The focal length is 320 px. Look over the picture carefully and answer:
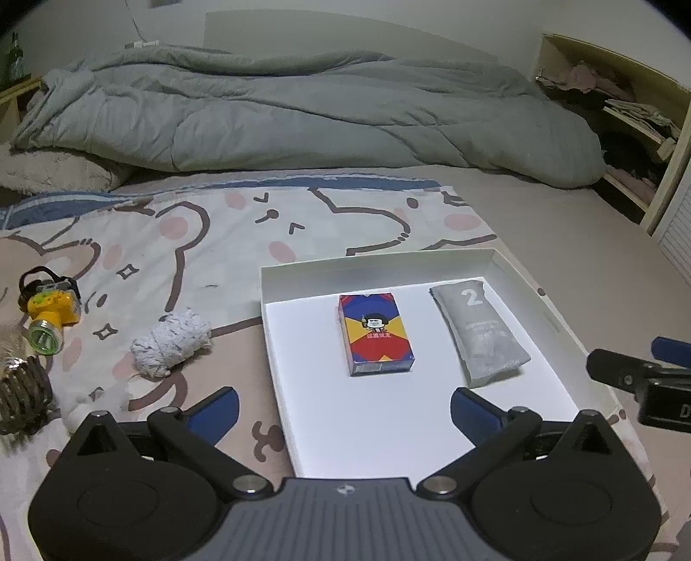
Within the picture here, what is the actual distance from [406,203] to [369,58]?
70.6cm

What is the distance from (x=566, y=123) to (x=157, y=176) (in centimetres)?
127.7

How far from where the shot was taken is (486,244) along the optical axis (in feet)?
1.537

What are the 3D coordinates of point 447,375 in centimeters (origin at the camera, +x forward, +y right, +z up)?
(31.1, 10.3, -6.1)

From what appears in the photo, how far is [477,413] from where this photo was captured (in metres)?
0.112

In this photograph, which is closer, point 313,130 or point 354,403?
point 354,403

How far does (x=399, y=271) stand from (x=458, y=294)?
7.6cm

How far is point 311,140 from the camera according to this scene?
609mm

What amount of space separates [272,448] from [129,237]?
37.7 cm

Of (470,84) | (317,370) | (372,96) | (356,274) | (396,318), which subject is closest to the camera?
(317,370)

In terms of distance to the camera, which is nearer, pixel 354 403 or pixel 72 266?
pixel 354 403

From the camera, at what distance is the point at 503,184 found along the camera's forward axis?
742 mm

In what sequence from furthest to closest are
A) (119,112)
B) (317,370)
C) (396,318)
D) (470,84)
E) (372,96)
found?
1. (470,84)
2. (372,96)
3. (119,112)
4. (396,318)
5. (317,370)

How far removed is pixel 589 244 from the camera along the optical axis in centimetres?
60.7

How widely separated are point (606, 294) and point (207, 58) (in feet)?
3.650

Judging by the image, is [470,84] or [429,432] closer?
[429,432]

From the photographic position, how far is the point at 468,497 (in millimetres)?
58

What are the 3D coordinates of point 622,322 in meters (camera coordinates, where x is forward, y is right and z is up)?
(0.430, 0.512, -0.012)

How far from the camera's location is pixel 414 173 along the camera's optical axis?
2.222ft

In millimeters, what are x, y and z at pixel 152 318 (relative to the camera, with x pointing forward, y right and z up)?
(317, -216, -3)

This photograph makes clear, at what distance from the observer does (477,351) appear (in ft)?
1.040

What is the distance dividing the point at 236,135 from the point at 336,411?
581 mm

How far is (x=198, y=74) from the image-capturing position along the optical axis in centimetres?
61.6
